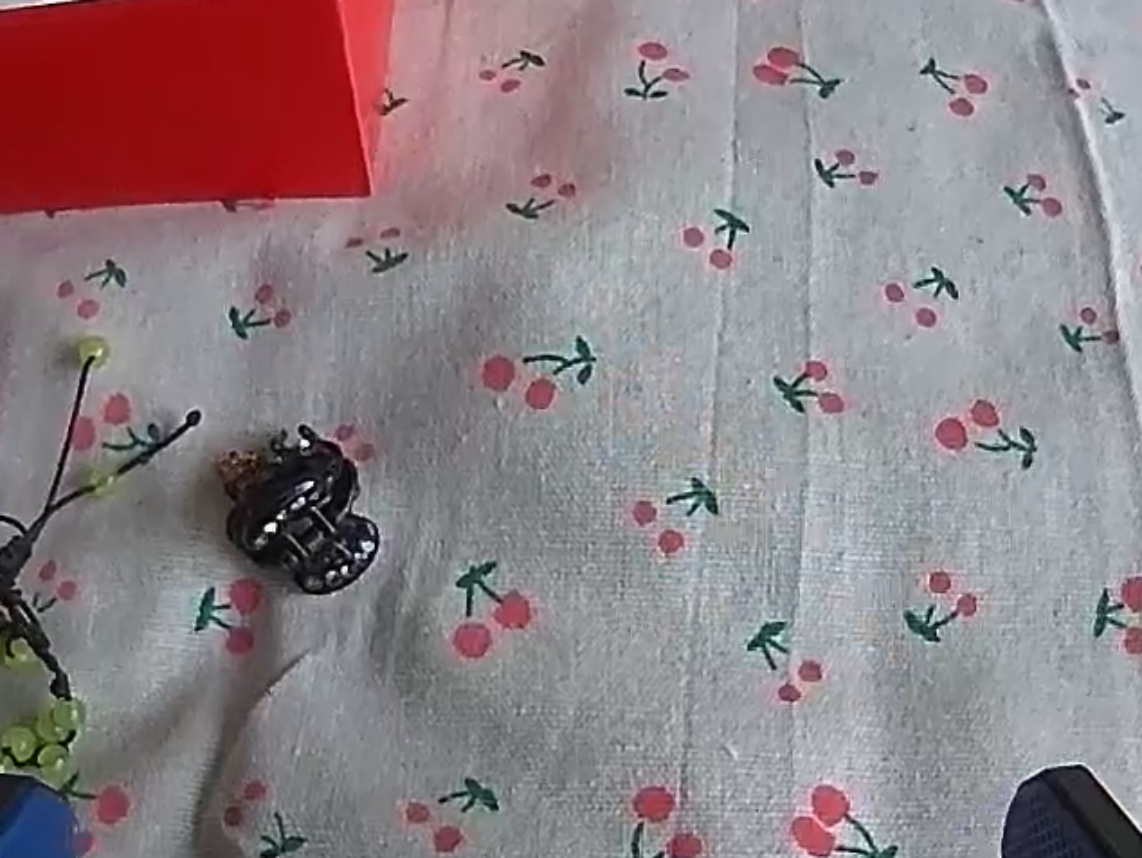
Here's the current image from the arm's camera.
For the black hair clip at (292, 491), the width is 2.2 cm.
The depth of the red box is 16.8 cm.
